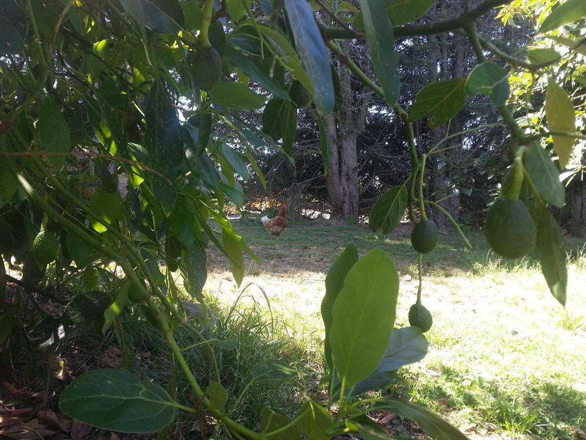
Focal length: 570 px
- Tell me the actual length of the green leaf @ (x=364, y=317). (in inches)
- ~6.6 inches
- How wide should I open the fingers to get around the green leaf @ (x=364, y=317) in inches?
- ~2.9 inches
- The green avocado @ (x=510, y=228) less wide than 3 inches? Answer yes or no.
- Yes
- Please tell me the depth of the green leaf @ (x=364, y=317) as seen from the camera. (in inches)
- ~26.4 inches
